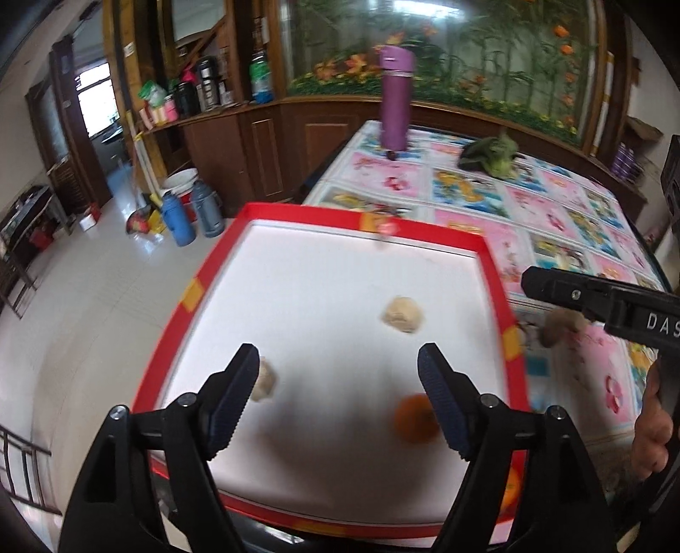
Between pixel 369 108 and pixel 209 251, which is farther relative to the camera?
pixel 209 251

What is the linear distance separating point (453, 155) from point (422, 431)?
531 mm

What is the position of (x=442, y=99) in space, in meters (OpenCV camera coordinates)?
(0.531, -0.914, 1.009)

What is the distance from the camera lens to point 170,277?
129.3 cm

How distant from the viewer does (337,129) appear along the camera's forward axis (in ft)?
3.94

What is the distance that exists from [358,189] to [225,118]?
3.939 feet

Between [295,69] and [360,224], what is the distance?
4.429ft

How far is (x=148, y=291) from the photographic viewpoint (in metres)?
1.23

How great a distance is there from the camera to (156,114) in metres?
1.12

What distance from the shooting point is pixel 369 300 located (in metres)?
0.22

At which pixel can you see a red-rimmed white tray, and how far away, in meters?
(491,274), 0.221 meters

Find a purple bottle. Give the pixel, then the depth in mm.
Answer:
(394, 104), 409 mm

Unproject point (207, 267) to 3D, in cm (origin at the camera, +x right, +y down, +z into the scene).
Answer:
(-11.2, -1.1, 20.6)

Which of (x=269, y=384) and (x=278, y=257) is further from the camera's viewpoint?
(x=278, y=257)

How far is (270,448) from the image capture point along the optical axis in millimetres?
137

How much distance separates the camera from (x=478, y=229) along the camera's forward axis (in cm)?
29.9

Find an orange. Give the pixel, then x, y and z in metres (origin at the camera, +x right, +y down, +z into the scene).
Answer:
(415,418), at (0.045, 0.079, 0.130)

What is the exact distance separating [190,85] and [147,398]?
1.66 metres

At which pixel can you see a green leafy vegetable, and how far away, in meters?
(493, 153), 0.371 meters

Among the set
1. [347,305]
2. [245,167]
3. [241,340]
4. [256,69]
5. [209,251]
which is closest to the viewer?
[241,340]

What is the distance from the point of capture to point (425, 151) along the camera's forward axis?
479mm
